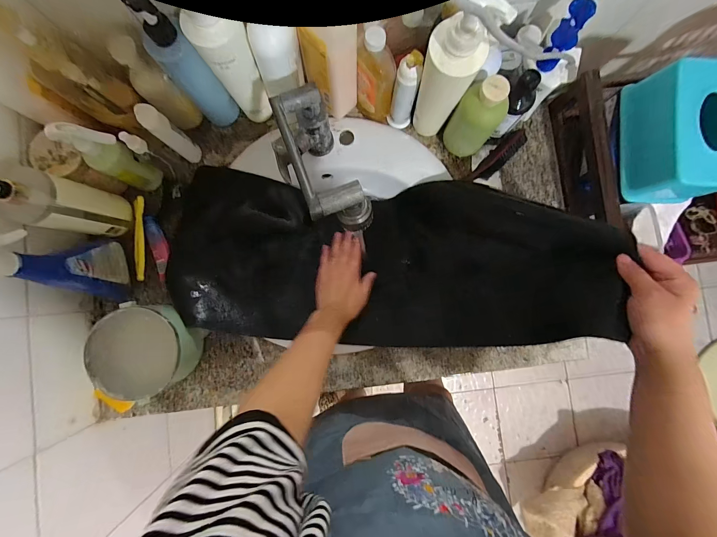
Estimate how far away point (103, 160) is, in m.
0.479
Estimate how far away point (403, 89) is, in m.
0.509
